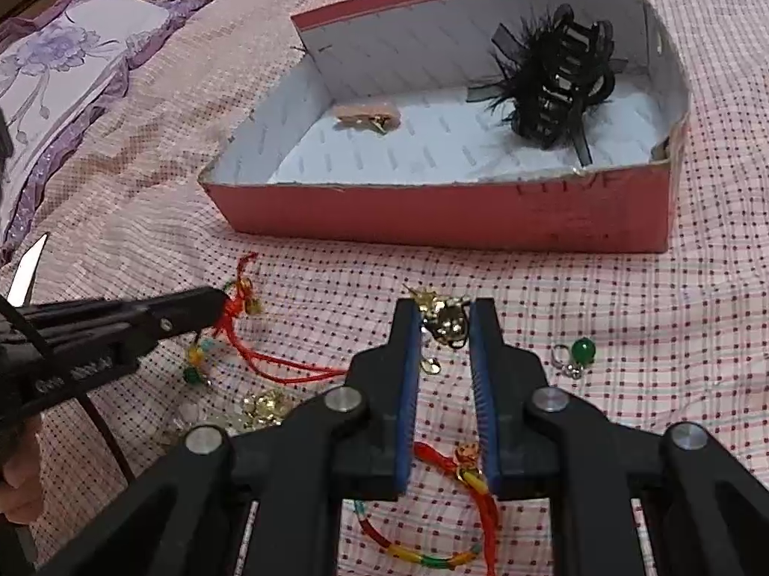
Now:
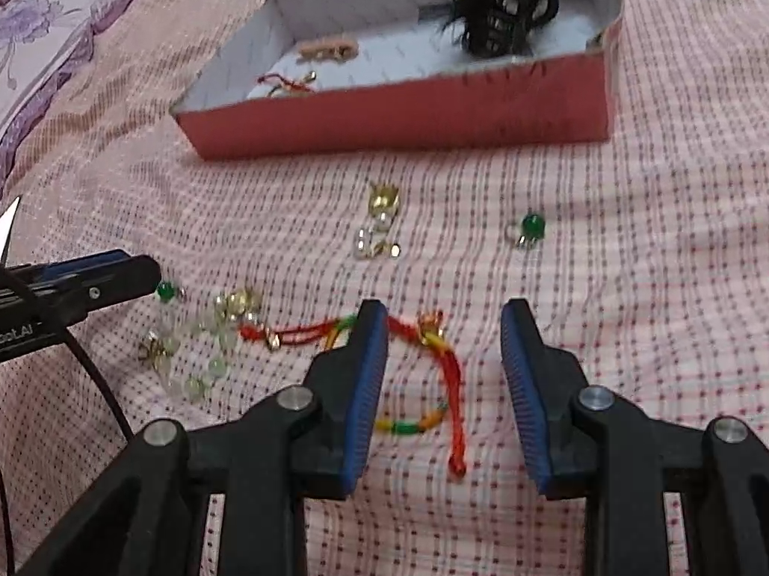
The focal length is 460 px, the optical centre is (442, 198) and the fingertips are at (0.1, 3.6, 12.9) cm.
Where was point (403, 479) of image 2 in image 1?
out of view
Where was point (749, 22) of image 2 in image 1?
out of view
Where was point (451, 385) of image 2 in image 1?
[487, 530]
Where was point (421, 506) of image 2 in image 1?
out of view
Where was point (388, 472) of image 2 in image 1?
out of view
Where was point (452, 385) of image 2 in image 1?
[489, 529]
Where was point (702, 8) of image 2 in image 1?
[764, 88]
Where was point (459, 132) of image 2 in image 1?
[509, 238]
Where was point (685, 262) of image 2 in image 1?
[739, 404]
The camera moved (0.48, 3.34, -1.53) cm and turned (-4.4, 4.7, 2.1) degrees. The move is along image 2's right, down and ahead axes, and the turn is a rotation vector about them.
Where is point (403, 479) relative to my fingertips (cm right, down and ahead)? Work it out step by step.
In image 1: out of view, so can't triangulate
Estimated depth ≈ 11.5 cm
Right of the camera ≈ -1.1 cm
Down from the camera ≈ 8.1 cm
Offset = (right, down, depth) - fingertips = (-1.1, 8.1, 11.5) - (0.1, 3.6, 12.9) = (-1.2, 4.5, -1.4) cm
Between the fingers? no
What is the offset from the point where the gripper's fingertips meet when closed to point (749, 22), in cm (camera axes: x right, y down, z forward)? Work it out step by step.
In image 1: out of view, so can't triangulate
Estimated depth ≈ 23.0 cm
Right of the camera ≈ 19.7 cm
Down from the camera ≈ -11.2 cm
Offset = (right, down, depth) - fingertips = (19.7, -11.2, 23.0) - (0.1, 3.6, 12.9) = (19.6, -14.8, 10.1) cm
Between the fingers? no
